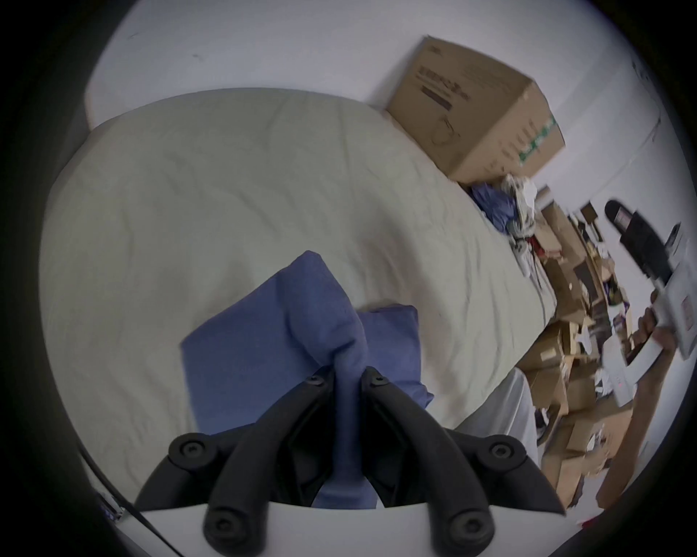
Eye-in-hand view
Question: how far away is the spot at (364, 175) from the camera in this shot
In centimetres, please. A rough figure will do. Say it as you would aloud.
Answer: Forty-two centimetres

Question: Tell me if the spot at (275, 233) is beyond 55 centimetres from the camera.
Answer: No

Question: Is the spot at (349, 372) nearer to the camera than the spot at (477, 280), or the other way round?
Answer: The spot at (349, 372)

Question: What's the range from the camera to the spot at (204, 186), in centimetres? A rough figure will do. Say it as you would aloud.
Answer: Twenty-seven centimetres

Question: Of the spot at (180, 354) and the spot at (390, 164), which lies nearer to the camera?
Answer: The spot at (180, 354)

